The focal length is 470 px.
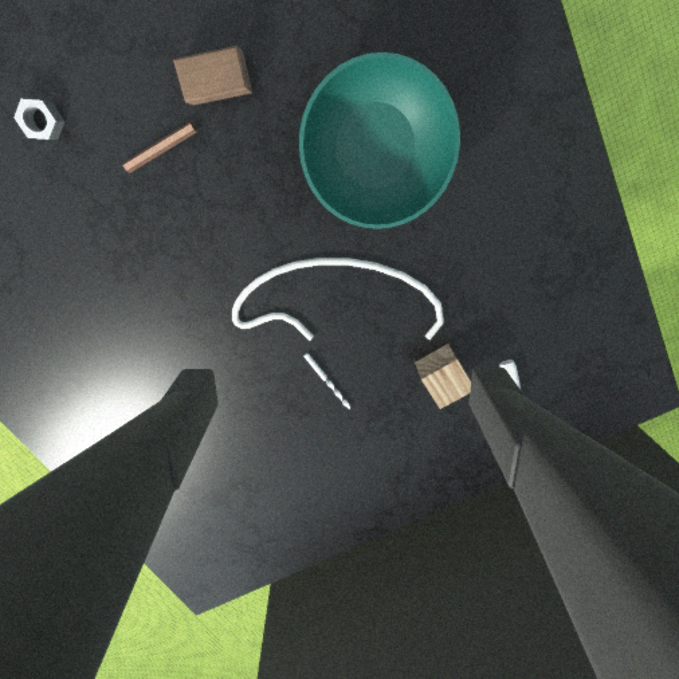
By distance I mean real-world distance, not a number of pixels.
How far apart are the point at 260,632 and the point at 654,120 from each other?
5.947ft

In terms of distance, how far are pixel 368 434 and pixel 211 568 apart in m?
0.254

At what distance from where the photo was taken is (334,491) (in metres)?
0.496

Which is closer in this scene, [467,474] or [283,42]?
[283,42]

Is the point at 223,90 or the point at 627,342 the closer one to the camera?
the point at 223,90

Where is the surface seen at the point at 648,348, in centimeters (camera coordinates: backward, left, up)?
(-43.8, -29.1, -0.9)

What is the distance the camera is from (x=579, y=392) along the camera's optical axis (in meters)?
0.455

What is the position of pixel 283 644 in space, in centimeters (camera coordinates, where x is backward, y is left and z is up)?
(-64.9, 7.8, -43.1)

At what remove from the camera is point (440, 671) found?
51.2 centimetres

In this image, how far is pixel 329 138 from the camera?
1.179 ft

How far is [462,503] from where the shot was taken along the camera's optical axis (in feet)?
2.296

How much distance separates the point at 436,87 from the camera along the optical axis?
0.323 metres

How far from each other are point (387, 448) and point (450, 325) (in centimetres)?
14.4

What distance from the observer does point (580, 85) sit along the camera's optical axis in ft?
1.165

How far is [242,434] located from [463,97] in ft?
1.165

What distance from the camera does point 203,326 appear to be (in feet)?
1.389

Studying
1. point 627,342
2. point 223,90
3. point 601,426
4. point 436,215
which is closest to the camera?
point 223,90
